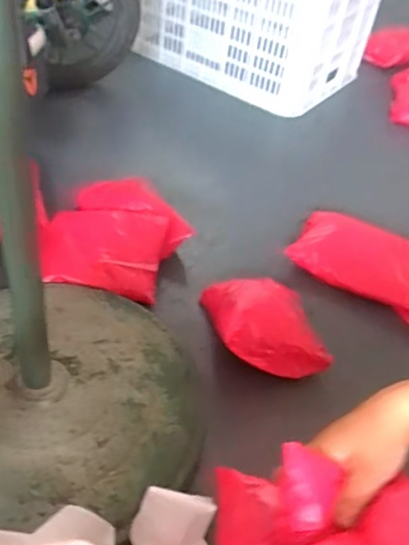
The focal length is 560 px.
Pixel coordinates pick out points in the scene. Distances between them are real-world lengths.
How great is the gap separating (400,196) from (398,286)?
0.71 m

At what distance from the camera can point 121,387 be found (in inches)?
29.52

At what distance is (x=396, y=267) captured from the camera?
103.2 cm

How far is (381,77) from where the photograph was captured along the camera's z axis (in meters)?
1.66

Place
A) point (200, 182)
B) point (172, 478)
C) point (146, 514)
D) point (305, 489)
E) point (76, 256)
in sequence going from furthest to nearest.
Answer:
1. point (200, 182)
2. point (76, 256)
3. point (172, 478)
4. point (146, 514)
5. point (305, 489)

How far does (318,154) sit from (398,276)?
27.35 inches

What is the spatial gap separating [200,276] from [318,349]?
0.26 meters

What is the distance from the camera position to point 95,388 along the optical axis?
2.407ft

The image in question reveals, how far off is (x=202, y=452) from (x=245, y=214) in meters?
1.03

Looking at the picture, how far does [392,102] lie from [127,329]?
1151mm

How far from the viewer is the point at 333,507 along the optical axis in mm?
466

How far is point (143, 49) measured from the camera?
1.74m

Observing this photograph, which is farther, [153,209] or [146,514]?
[153,209]

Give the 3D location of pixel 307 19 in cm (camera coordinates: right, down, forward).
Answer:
(24.6, -61.1, 140.0)

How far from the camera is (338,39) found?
1.50m

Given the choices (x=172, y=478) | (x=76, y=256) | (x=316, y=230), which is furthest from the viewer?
(x=316, y=230)

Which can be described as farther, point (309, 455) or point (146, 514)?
point (146, 514)

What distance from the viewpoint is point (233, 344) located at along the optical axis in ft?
2.69

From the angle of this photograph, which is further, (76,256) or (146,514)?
(76,256)

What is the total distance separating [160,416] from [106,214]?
1.348ft

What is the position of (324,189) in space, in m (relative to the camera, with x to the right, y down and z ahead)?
(0.344, -0.239, 1.656)

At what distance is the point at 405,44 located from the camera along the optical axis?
69.73 inches

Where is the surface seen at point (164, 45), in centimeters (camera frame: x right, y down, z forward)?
(-11.7, -65.4, 163.5)
